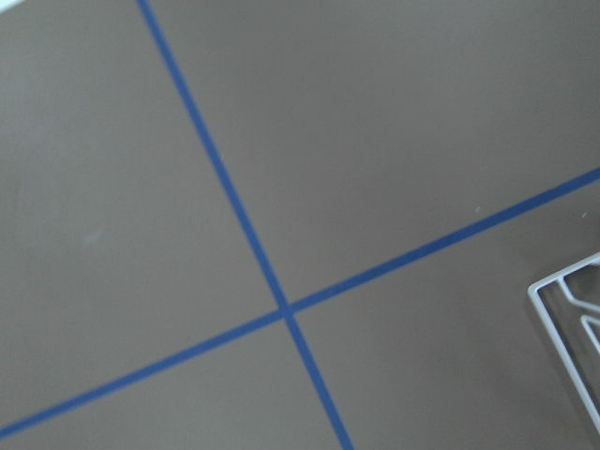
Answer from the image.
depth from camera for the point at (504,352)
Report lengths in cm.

39.0 cm

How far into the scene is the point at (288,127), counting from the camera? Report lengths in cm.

41.1 cm

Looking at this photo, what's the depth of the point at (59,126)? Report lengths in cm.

43.0 cm

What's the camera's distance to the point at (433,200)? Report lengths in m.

0.398 m

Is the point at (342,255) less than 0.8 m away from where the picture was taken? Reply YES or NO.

YES

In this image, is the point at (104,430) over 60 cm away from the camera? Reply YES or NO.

NO

